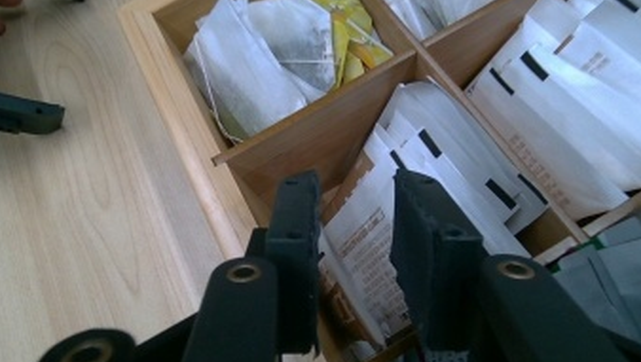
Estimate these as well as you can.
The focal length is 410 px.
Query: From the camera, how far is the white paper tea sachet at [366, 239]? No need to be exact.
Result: 14 centimeters
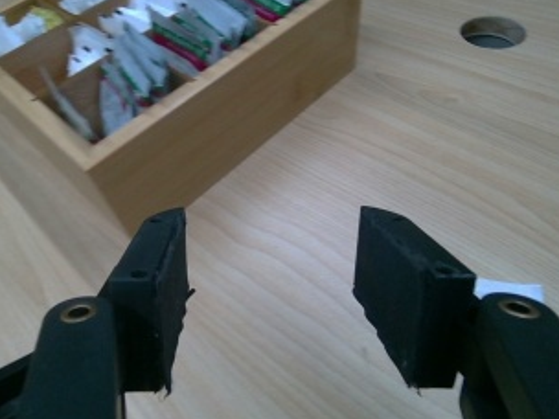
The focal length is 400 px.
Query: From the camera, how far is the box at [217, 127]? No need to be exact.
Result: 25 centimeters
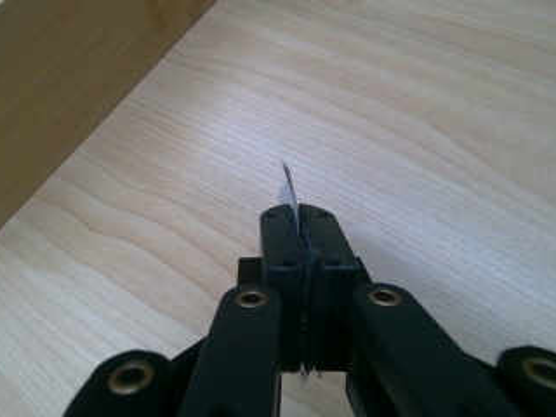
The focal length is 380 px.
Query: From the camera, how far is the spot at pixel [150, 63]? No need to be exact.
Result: 22 centimeters
